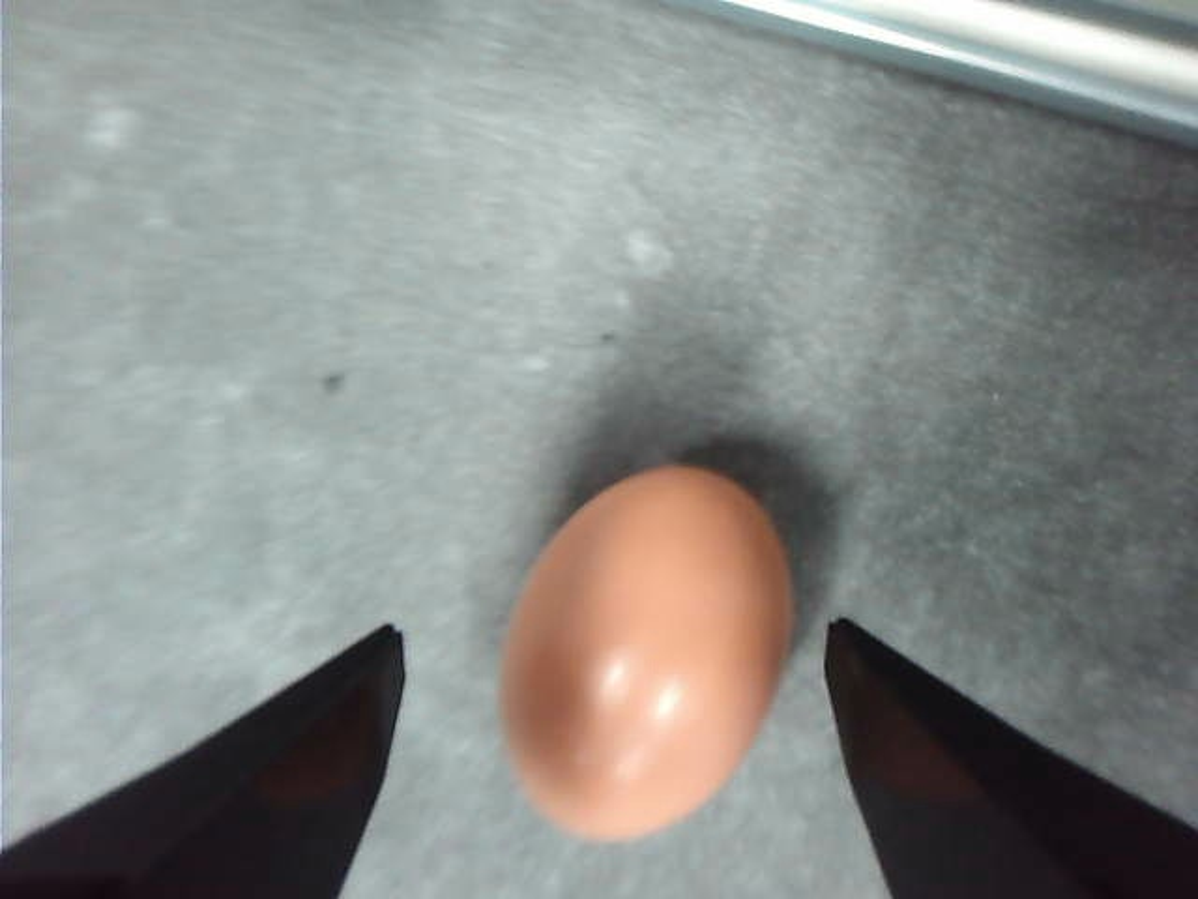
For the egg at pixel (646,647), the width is 4.2 cm.
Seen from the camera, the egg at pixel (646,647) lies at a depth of 12.0 cm.
